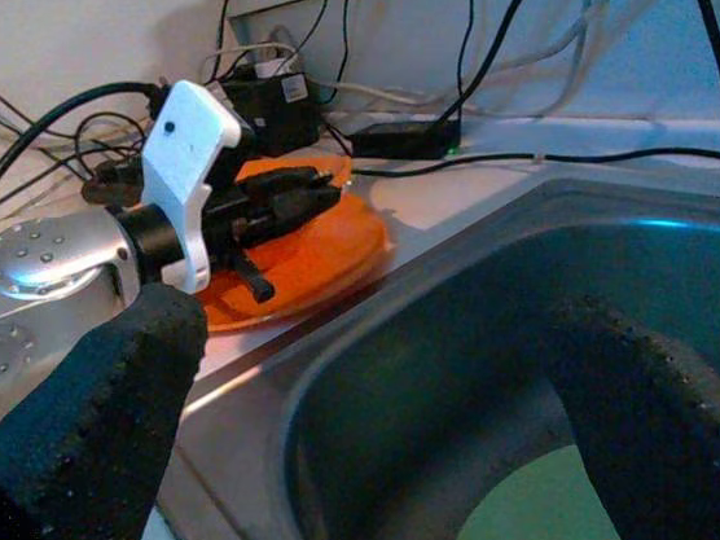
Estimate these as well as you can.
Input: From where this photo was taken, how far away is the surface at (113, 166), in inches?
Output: 27.4 in
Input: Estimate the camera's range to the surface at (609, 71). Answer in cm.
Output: 45.6 cm
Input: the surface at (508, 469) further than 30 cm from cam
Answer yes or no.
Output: yes
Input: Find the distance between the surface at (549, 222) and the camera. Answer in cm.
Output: 41.3 cm
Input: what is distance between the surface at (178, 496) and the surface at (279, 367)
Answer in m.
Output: 0.093 m
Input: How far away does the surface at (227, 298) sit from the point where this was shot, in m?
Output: 0.363 m
